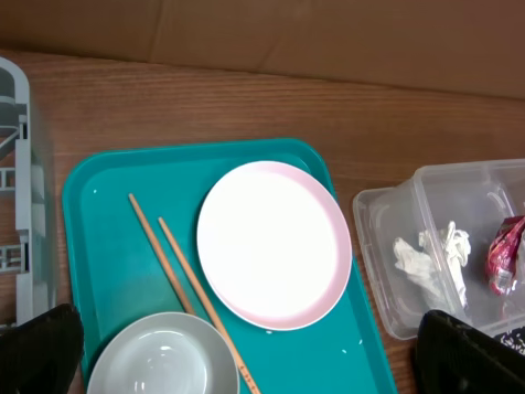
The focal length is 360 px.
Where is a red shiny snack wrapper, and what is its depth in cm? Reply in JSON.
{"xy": [502, 253], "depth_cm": 51.0}
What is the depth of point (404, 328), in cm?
43.8
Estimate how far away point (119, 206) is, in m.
0.359
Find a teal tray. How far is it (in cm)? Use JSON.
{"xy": [323, 358], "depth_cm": 38.9}
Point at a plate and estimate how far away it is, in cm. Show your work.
Position in the image: (275, 242)
Endpoints: (274, 161), (274, 329)
Span in pixels = 329 - 161 = 168 px
True span: about 18.5 cm
Distance from the camera = focal length * true span / span in pixels = 360 * 18.5 / 168 = 39.6 cm
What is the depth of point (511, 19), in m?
0.463
